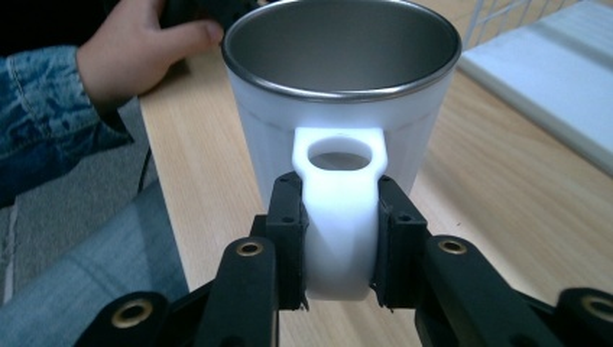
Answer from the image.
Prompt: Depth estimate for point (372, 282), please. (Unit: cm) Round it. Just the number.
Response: 9

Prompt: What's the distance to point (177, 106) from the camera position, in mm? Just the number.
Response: 264

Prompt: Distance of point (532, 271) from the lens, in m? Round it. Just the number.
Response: 0.17

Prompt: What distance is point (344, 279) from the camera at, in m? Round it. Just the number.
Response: 0.08

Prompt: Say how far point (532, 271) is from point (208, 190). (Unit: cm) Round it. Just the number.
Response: 20

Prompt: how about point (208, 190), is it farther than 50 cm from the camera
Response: nope

